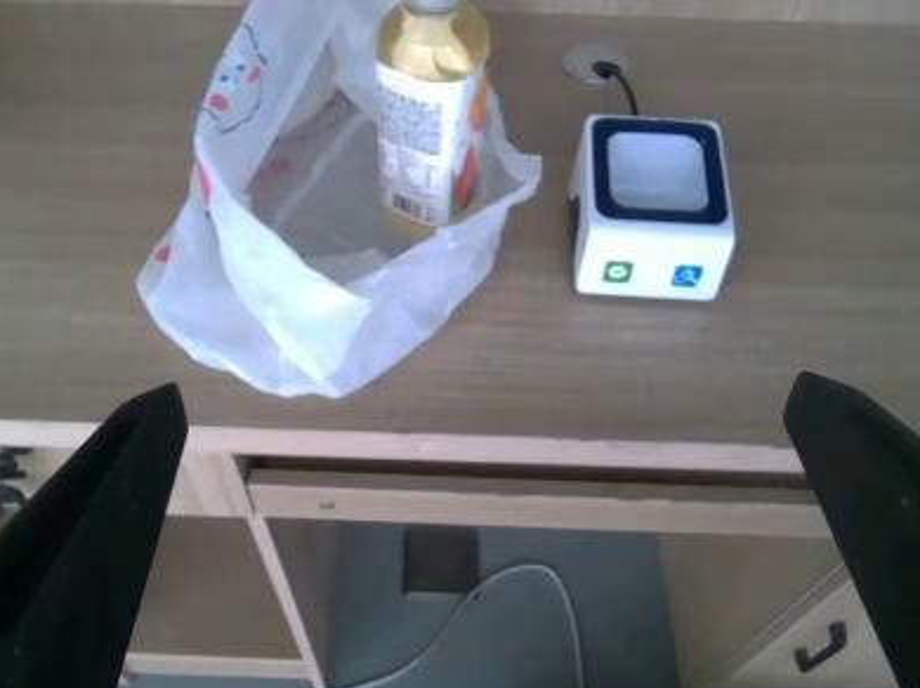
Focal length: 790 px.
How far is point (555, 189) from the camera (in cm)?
58.3
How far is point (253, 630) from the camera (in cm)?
102.3
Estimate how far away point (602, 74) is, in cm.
66.3
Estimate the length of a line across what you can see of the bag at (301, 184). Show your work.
Real span ~ 18.5 cm
Endpoints: (197, 130), (479, 277)
Apparent span = sqrt((479 - 197)**2 + (277 - 130)**2) = 318 px
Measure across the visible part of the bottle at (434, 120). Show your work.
Real span ~ 6.7 cm
Endpoints: (380, 120), (487, 120)
Apparent span = 487 - 380 = 107 px
